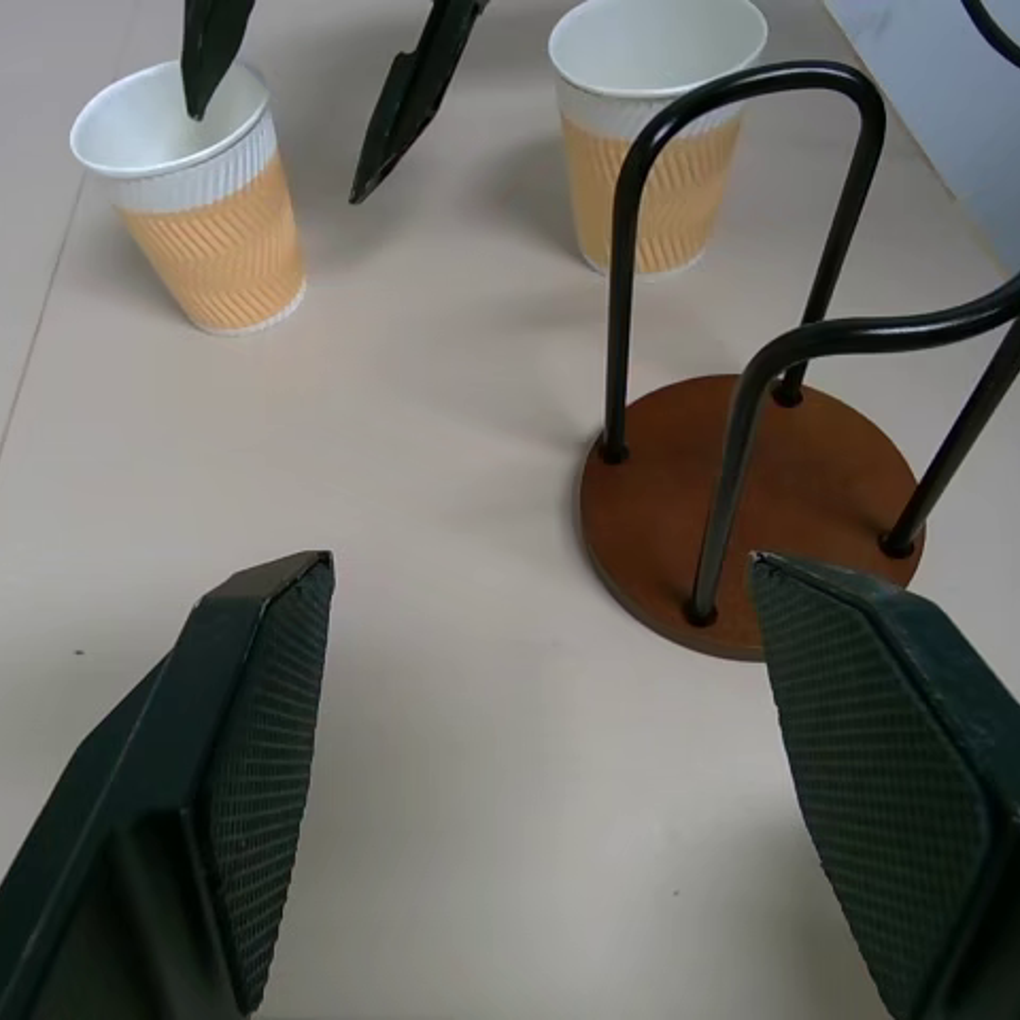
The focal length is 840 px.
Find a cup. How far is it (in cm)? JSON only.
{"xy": [198, 185], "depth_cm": 28.6}
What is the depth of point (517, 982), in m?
0.211
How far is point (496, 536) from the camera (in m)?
0.279
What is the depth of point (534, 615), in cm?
26.2
